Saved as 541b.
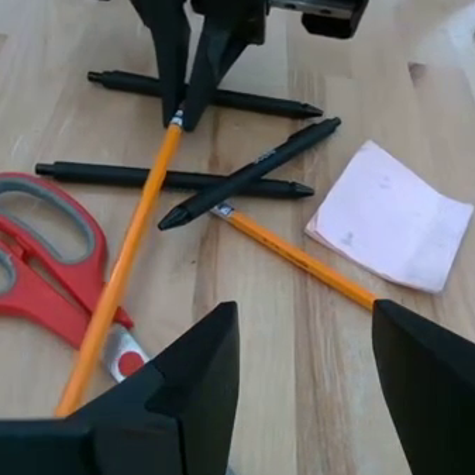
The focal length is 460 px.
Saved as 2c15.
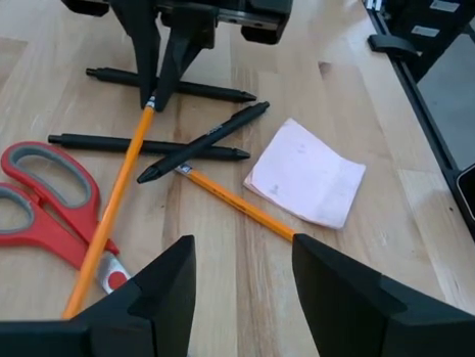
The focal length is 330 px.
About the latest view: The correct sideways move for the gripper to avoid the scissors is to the right.
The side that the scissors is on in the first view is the left.
